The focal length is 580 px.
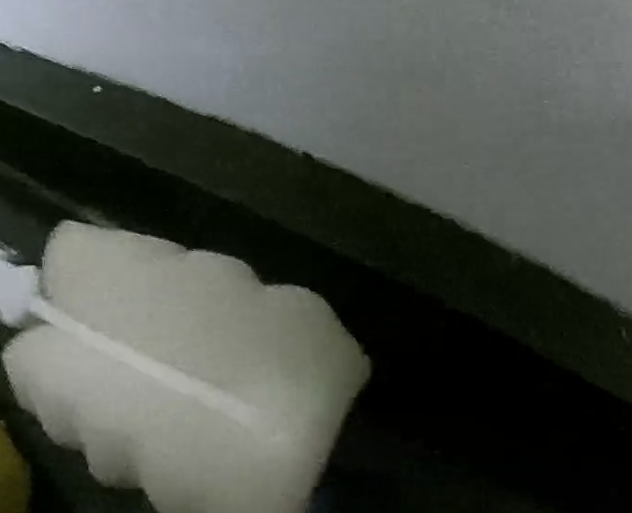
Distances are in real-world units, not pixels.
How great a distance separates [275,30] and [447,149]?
39 millimetres

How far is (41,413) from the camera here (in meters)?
0.105

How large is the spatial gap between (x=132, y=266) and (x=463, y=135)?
0.069m

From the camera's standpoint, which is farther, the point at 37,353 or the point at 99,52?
the point at 99,52

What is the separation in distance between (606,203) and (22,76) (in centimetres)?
14.4

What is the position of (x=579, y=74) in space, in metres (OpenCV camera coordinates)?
(0.040, -0.027, 0.076)

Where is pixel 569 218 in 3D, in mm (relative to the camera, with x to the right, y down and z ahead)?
(48, -7, 99)

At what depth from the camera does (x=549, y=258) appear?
109 mm

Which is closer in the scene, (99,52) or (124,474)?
(124,474)

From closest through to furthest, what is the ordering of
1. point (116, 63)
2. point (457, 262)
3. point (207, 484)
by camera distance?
1. point (207, 484)
2. point (457, 262)
3. point (116, 63)

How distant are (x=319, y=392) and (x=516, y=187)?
0.052 metres

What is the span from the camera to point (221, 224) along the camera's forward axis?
0.125m

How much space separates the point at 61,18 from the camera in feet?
0.415

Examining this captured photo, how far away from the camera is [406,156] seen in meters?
0.110

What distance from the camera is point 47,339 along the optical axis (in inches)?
4.25

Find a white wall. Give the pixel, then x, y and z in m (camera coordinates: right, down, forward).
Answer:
[329,7], at (0.003, -0.042, 0.091)

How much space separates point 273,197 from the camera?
118 millimetres

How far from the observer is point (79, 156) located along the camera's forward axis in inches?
5.58
